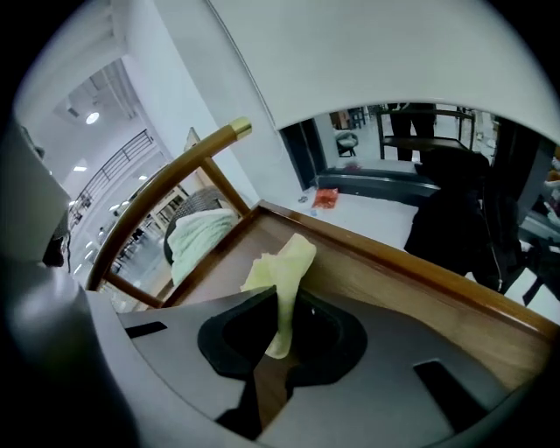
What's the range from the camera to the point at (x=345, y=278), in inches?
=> 3.9 in.
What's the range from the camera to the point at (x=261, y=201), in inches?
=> 8.3 in.
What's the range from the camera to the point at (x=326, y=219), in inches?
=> 20.3 in.
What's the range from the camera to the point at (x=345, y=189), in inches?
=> 22.7 in.
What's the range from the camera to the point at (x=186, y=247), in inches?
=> 20.7 in.
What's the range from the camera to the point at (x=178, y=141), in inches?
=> 36.5 in.
